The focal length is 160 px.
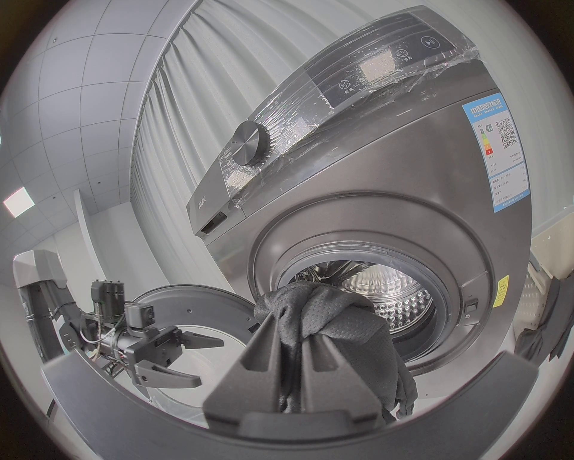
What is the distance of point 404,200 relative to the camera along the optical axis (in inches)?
5.32

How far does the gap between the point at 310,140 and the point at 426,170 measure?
4.76 inches

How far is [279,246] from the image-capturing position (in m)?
0.258

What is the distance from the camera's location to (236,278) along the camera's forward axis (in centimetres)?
36.6

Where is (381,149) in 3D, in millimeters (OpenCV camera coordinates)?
(90, -77, 125)

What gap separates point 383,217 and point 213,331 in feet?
1.248

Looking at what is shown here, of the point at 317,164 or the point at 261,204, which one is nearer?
the point at 317,164

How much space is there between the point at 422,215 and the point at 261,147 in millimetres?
198

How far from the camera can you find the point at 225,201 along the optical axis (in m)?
0.252

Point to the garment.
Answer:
(334,329)

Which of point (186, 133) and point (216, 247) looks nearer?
point (216, 247)

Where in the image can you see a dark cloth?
[549,324]

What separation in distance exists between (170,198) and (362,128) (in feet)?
6.108

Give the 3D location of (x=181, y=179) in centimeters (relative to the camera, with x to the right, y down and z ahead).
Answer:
(-94.0, -44.8, 118.1)

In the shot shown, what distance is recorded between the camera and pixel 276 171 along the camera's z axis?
18.8cm

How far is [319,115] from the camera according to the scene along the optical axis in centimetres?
13.3

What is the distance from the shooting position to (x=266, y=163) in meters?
0.184

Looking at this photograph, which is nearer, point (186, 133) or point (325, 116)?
point (325, 116)

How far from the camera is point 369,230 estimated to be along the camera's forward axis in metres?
0.174
